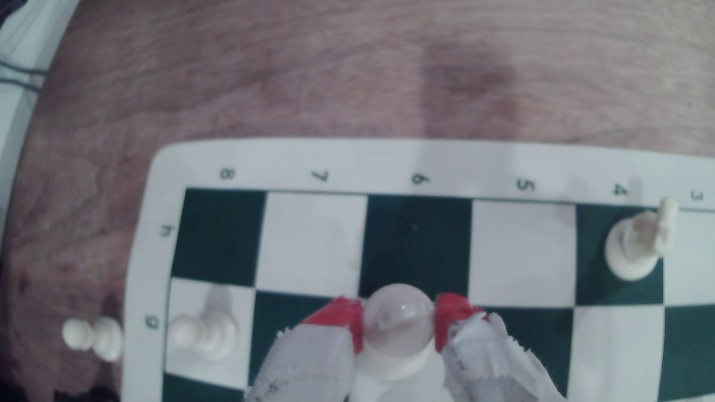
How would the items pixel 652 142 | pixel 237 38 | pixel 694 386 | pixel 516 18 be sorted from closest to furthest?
pixel 694 386 → pixel 652 142 → pixel 516 18 → pixel 237 38

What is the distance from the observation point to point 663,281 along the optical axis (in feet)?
0.481

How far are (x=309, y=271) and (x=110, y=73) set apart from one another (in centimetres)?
15.6

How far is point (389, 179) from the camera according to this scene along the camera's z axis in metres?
0.177

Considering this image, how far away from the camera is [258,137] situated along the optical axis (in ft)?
0.629

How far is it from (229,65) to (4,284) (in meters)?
0.177

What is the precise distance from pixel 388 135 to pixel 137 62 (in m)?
0.138

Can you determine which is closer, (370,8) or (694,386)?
(694,386)

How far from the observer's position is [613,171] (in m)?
0.163

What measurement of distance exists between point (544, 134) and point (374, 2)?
0.308 ft

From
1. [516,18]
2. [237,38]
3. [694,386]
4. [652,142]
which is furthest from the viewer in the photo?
[237,38]

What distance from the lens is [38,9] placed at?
27.9 centimetres

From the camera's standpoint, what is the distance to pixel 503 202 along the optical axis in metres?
0.167

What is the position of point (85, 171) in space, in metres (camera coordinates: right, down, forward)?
(-0.133, -0.015, 0.205)

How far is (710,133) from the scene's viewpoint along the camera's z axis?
16.0 centimetres

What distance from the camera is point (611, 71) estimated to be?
0.578ft

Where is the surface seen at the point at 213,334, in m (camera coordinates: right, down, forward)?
(-0.049, 0.045, 0.157)

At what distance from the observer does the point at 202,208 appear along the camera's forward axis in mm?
186

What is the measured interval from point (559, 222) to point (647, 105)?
6.8 centimetres

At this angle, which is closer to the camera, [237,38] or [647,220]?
[647,220]

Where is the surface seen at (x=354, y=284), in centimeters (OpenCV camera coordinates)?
(-0.1, 2.8, 16.7)

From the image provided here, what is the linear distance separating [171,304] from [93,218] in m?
0.062
